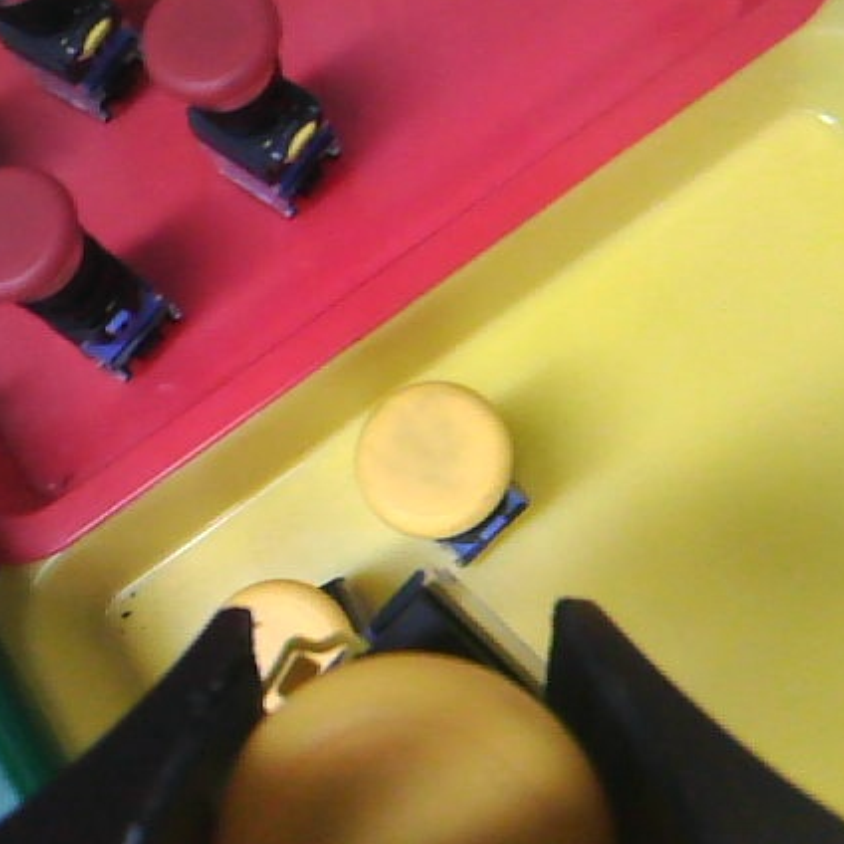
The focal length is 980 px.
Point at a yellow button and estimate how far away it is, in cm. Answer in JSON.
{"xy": [419, 797], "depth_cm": 8.7}
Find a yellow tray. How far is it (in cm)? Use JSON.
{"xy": [767, 399], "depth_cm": 29.7}
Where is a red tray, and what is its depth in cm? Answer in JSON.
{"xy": [528, 78], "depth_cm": 33.3}
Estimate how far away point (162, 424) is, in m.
0.319
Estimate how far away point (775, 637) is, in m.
0.282
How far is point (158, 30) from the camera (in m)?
0.273
